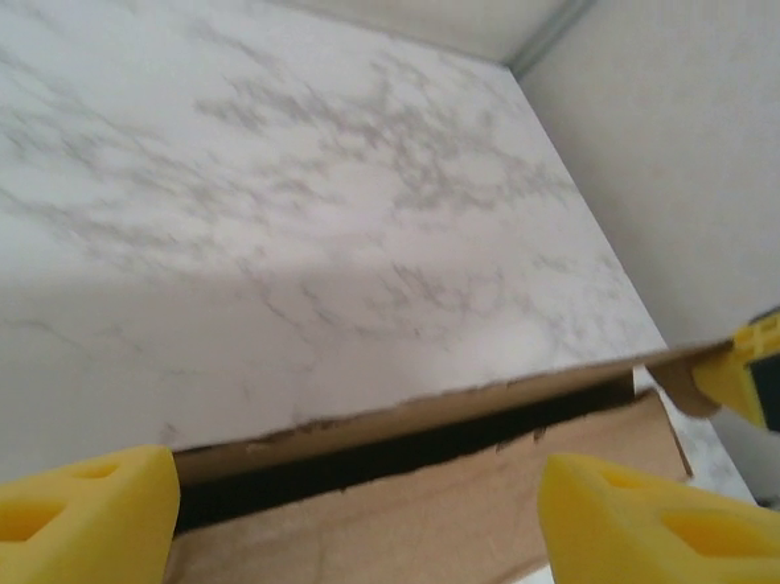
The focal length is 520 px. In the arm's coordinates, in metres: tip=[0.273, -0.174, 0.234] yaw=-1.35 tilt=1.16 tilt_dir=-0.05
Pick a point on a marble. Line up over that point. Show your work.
Marble: pixel (229, 218)
Going straight down, the gripper lands at: (126, 574)
Offset right in the image: about 0.014 m
Offset up in the image: about 0.245 m
Image right, in the arm's axes = (cos(yaw), sin(yaw)) = (cos(-1.35), sin(-1.35)) = (0.219, -0.976)
Image up, in the arm's axes = (-sin(yaw), cos(yaw)) = (0.976, 0.219)
Move = offset right * image right + offset up * image up = 0.014 * (0.219, -0.976) + 0.245 * (0.976, 0.219) = (0.242, 0.040) m
Target = tip + move = (0.273, -0.174) + (0.242, 0.040) = (0.515, -0.134) m
Length of the move = sqrt(0.242^2 + 0.040^2) = 0.245 m
Lined up before the move (within 0.02 m)? 0.245 >= 0.02, so no
